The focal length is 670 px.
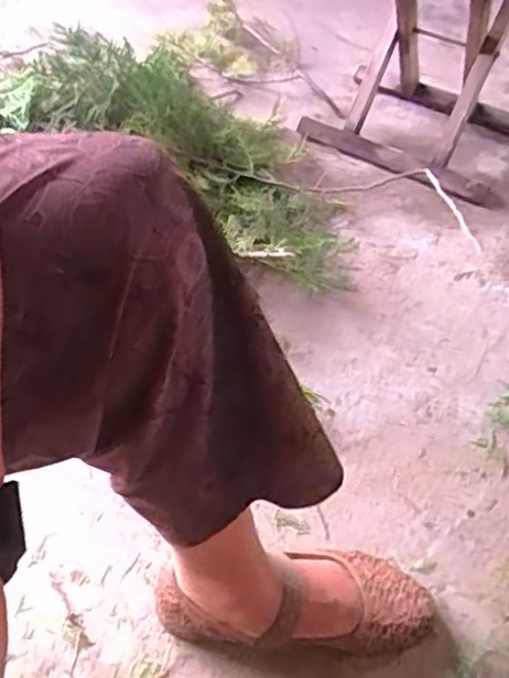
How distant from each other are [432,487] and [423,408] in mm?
96

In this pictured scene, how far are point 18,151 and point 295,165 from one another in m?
0.744

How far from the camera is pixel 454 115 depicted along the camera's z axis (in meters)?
1.036

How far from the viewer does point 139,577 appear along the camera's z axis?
1.992ft

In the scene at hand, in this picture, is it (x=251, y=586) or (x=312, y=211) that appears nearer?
(x=251, y=586)

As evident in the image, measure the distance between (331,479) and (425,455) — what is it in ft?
0.997

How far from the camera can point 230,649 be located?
0.577 meters

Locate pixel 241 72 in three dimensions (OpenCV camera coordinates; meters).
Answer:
(-0.025, -0.496, 1.216)

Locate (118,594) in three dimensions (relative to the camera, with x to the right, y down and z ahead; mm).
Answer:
(-123, 228, 595)

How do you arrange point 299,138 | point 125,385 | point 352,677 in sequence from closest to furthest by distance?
point 125,385 → point 352,677 → point 299,138

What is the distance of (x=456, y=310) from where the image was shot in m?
0.855

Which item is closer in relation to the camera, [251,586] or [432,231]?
[251,586]

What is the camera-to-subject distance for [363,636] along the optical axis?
554 mm

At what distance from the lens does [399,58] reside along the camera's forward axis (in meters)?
1.126

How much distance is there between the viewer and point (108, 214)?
0.279 metres

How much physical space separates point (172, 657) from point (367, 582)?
17.7cm

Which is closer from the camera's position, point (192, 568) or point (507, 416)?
point (192, 568)

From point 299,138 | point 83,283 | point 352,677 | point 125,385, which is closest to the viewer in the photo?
point 83,283

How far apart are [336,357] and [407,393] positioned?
8.7cm

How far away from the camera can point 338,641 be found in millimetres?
555

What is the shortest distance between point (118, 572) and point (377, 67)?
3.068 feet

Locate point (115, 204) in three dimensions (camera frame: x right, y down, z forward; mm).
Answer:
(-60, -58, 281)

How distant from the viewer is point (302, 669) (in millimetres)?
574
